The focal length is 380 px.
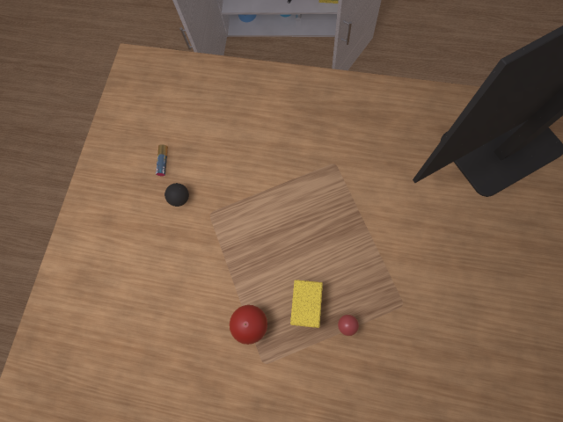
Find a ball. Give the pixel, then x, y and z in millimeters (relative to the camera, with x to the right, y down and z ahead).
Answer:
[348, 325], at (127, 216, 724)

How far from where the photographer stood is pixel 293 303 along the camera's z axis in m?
0.74

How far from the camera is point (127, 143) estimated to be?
91.0cm

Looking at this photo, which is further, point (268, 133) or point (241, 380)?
point (268, 133)

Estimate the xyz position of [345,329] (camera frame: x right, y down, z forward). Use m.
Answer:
(0.120, 0.223, 0.726)

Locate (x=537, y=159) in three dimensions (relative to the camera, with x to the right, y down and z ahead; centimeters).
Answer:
(54.8, -11.0, 82.3)

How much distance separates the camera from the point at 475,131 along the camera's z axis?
1.867 ft

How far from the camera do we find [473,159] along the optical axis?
2.732 feet

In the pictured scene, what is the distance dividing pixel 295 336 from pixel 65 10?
89.09 inches

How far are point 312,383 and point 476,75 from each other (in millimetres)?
1712

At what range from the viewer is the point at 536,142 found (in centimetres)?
83.4

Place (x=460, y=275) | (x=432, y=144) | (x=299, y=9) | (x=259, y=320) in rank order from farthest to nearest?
(x=299, y=9), (x=432, y=144), (x=460, y=275), (x=259, y=320)

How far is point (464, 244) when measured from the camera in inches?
31.22

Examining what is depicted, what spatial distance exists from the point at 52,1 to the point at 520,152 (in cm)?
245.1

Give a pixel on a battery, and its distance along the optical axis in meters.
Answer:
(162, 160), 0.870 meters

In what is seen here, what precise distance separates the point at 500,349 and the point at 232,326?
511 millimetres

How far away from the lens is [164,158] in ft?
2.87

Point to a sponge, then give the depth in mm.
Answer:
(306,303), 740 mm

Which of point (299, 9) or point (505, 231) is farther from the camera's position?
point (299, 9)

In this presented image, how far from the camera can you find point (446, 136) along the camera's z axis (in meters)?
0.53
